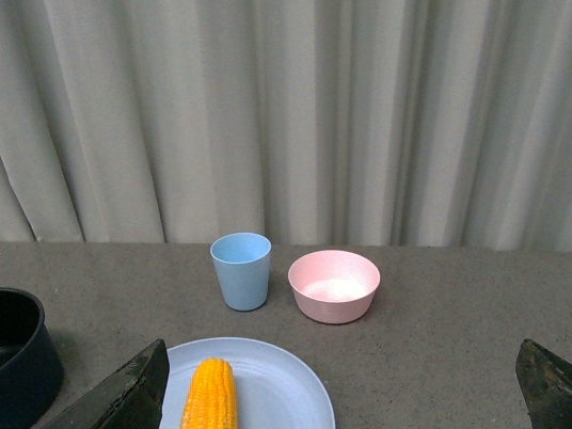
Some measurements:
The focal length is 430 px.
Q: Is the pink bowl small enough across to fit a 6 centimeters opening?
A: no
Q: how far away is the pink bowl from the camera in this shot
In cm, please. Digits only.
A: 61.3
